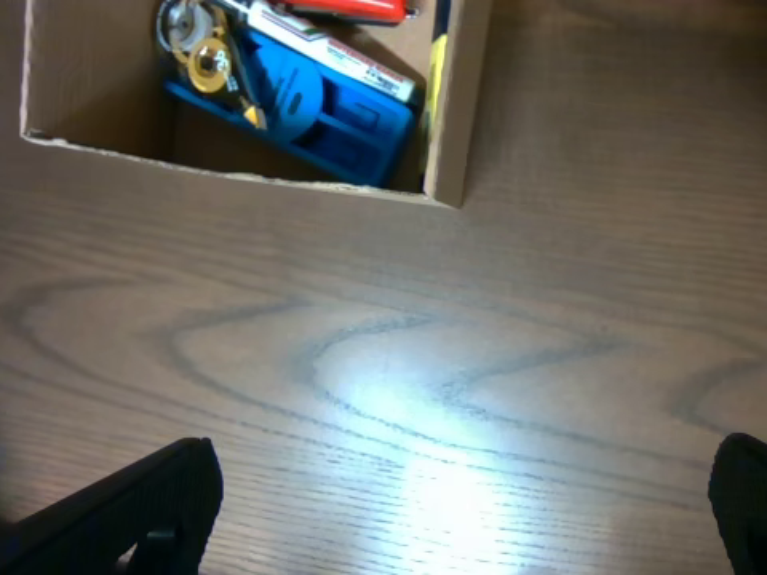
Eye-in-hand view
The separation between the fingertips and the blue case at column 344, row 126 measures 24.0 cm.
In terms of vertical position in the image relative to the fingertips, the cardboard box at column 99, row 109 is further up.
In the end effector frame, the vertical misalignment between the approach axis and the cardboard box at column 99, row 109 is 4.4 cm up.
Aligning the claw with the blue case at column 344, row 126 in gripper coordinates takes 6.7 cm left and 3.2 cm up.
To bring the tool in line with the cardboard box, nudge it left.
